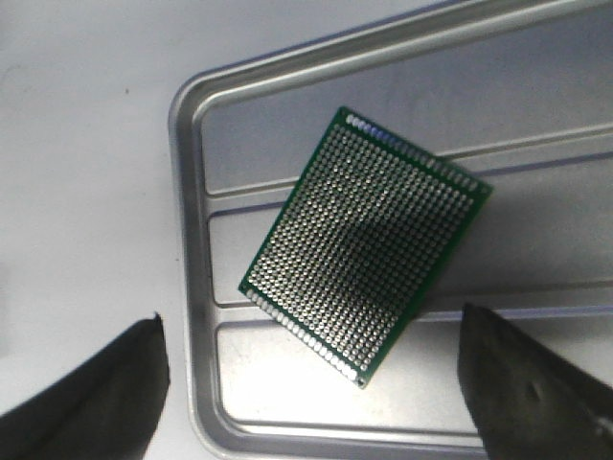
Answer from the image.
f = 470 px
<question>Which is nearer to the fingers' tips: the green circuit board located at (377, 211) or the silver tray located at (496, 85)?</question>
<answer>the green circuit board</answer>
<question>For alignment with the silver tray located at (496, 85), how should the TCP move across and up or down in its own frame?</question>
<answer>2.3 inches to the right, then 2.3 inches up</answer>
